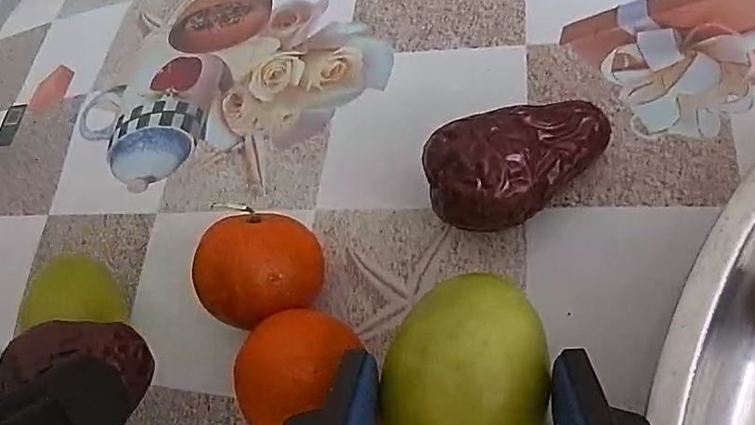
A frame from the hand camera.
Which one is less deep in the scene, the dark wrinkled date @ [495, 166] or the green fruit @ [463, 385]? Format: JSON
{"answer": "green fruit"}
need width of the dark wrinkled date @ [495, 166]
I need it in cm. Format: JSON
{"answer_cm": 3.0}
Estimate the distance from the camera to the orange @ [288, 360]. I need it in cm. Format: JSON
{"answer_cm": 12.5}
